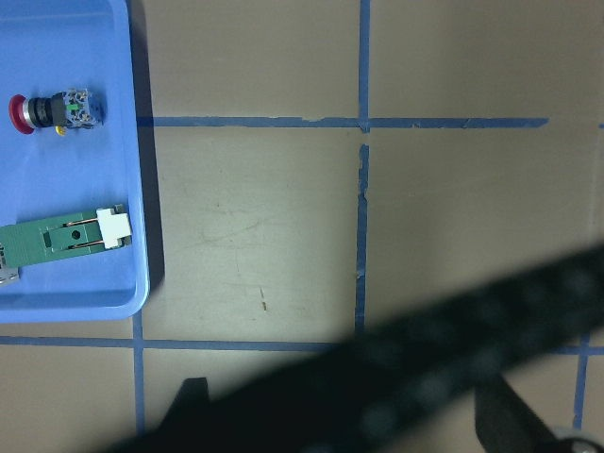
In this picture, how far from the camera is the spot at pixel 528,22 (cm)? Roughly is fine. 43 cm from the camera.
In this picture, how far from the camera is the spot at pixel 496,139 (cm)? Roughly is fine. 44 cm from the camera.
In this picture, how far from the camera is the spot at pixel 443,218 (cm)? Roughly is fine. 45 cm from the camera.
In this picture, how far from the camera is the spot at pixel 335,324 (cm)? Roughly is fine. 47 cm from the camera.
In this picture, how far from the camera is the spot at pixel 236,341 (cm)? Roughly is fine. 47 cm from the camera.
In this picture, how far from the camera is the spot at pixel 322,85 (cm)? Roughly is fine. 44 cm from the camera.
